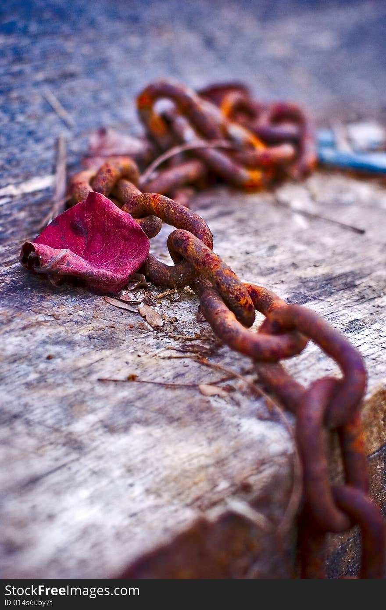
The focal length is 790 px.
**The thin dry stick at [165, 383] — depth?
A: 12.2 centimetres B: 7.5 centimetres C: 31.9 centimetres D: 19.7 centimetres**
C: 31.9 centimetres

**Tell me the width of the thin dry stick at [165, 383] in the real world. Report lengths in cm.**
0.2 centimetres

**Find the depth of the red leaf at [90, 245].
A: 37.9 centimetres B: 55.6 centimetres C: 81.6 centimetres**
A: 37.9 centimetres

